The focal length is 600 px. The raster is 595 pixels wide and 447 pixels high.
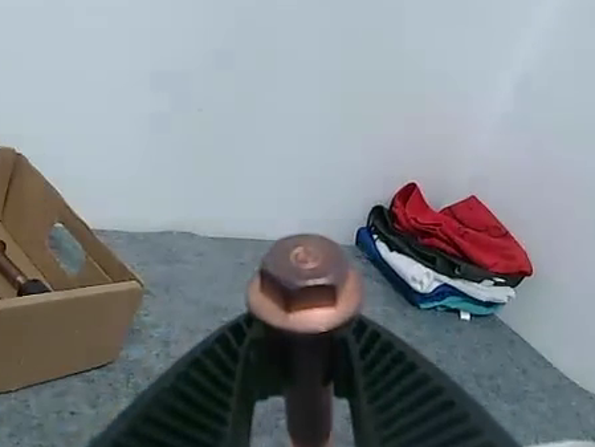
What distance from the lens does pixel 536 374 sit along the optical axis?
66.6 cm

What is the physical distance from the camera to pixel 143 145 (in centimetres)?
54.9

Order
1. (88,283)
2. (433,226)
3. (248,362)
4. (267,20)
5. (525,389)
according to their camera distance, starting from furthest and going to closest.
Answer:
1. (433,226)
2. (525,389)
3. (267,20)
4. (88,283)
5. (248,362)

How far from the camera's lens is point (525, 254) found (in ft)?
2.438

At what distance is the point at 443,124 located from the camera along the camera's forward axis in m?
0.752

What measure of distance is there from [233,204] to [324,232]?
145 mm

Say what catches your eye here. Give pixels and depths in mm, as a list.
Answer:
- bolt (302,280): 110 mm

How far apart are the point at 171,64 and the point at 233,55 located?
0.194ft

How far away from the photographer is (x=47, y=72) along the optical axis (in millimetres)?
474

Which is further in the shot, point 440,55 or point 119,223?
point 440,55

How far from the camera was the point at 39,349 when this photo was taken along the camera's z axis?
359 mm

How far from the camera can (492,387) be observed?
1.963 feet

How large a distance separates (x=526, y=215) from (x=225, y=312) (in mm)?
430

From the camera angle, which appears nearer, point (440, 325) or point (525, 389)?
point (525, 389)

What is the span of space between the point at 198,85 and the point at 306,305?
1.525ft

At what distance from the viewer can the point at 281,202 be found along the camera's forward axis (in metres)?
0.675

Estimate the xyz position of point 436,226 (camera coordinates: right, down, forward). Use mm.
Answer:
(174, 3, 736)

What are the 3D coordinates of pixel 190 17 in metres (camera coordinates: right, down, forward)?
(-0.090, -0.172, 0.509)
